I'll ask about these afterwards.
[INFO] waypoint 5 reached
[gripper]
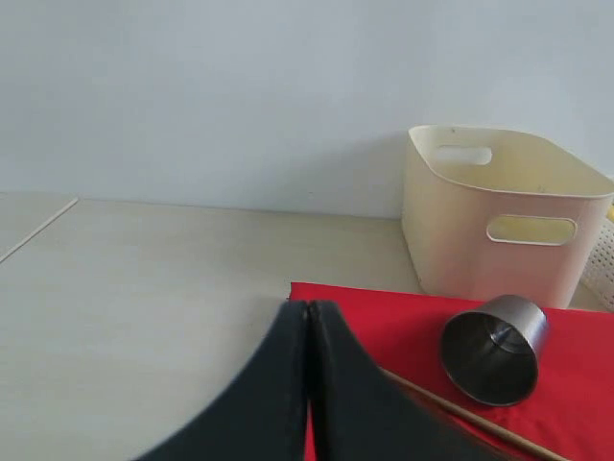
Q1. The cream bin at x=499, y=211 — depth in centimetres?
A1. 42.7 cm.

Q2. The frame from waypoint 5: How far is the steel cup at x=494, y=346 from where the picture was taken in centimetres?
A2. 41.5 cm.

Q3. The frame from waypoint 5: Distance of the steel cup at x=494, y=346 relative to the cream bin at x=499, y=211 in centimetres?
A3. 11.8 cm.

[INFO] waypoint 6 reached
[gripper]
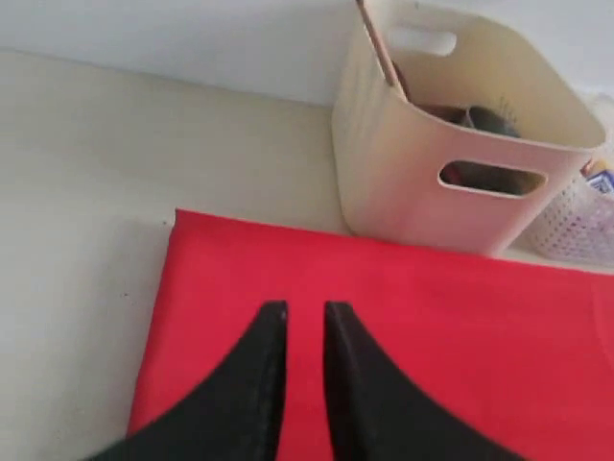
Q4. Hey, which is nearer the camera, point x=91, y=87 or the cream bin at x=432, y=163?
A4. The cream bin at x=432, y=163.

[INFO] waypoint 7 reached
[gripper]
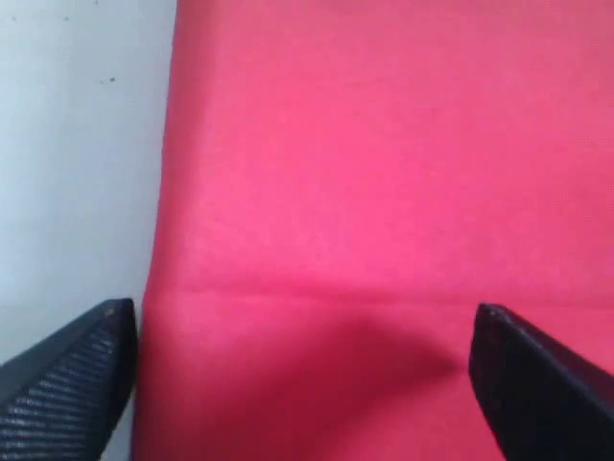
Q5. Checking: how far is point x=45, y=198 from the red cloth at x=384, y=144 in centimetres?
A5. 10.1 cm.

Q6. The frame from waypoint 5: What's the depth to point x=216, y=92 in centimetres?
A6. 62.2 cm.

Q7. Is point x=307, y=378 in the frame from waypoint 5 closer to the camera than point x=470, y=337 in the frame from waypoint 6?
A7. Yes.

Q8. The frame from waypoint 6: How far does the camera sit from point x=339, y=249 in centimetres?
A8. 37.3 cm.

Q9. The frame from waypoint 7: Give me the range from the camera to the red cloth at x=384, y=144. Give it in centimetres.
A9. 14.2 cm.

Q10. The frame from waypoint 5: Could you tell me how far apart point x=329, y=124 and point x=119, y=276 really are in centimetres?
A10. 32.1 cm.

